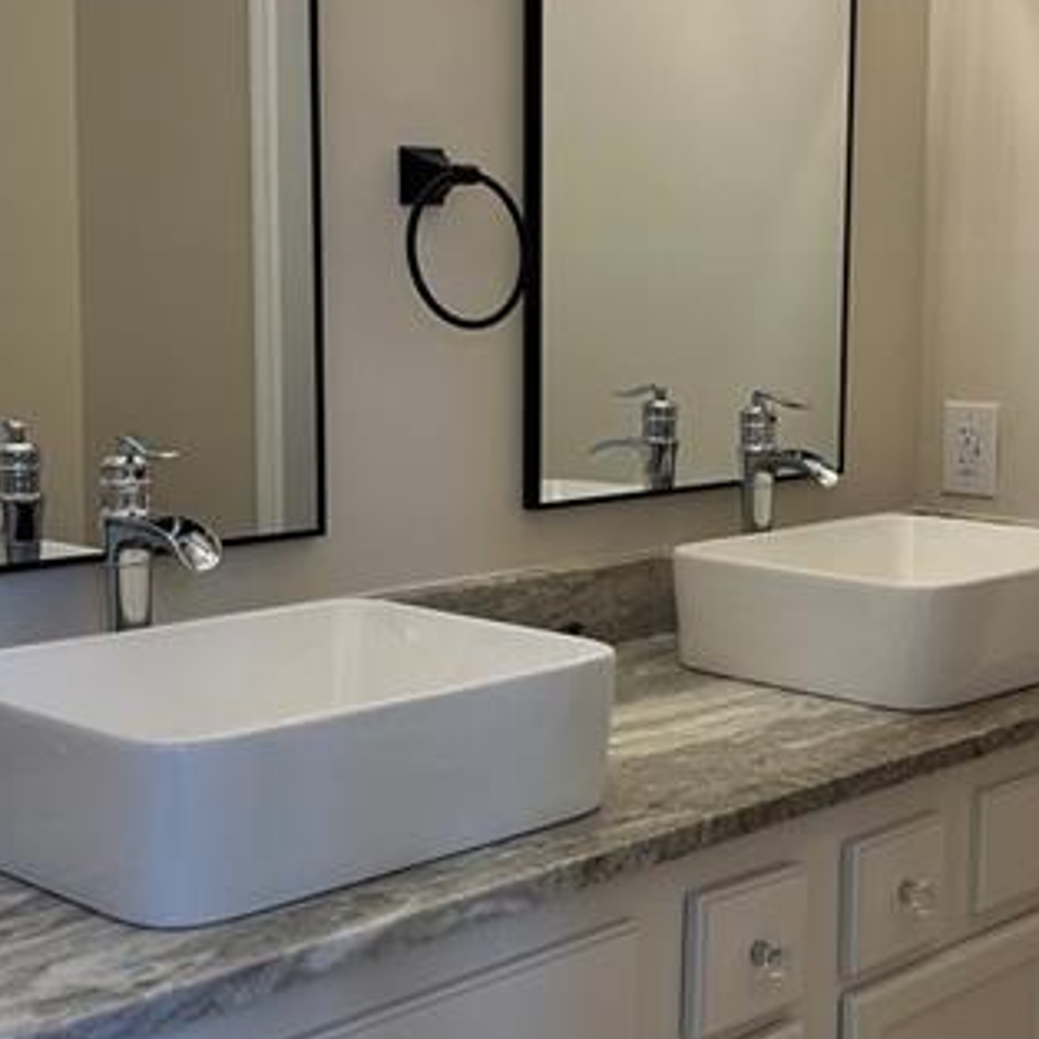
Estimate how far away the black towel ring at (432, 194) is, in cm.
200.4
